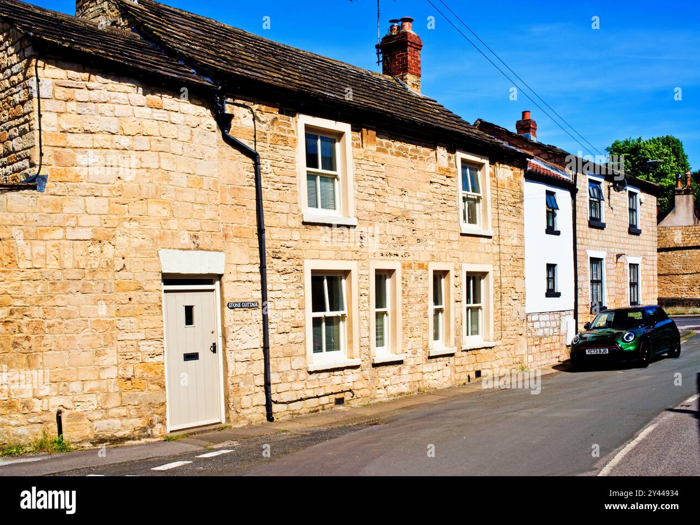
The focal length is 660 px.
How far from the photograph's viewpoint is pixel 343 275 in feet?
45.7

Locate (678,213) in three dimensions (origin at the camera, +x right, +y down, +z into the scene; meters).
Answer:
(21.17, -3.18, 42.86)

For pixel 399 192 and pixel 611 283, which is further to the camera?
pixel 611 283

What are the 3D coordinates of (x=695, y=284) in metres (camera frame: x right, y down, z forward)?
(22.07, 1.40, 42.49)

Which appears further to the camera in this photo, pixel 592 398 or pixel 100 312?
pixel 592 398

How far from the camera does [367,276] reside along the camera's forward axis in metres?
14.2

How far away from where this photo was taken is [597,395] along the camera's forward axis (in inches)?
521

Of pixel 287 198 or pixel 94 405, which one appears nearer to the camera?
pixel 94 405

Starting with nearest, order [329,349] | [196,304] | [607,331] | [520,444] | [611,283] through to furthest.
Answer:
[520,444] < [196,304] < [329,349] < [607,331] < [611,283]

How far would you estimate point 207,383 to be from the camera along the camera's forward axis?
443 inches

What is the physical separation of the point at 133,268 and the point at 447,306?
28.3 feet

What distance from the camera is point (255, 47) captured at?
14.8 metres

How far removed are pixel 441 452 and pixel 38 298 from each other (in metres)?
6.02

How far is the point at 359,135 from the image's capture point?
14242 mm

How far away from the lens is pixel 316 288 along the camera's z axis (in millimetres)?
13429

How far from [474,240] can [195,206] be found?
8574mm

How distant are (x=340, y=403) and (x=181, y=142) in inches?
237

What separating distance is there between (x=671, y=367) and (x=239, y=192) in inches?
486

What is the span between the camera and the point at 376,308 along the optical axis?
14.9m

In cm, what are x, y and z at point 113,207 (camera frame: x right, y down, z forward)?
(-363, -85, 1019)

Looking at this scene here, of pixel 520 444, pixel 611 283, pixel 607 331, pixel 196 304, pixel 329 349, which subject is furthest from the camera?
pixel 611 283

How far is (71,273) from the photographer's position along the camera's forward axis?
975 centimetres

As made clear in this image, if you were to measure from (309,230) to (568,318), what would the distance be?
40.7 feet
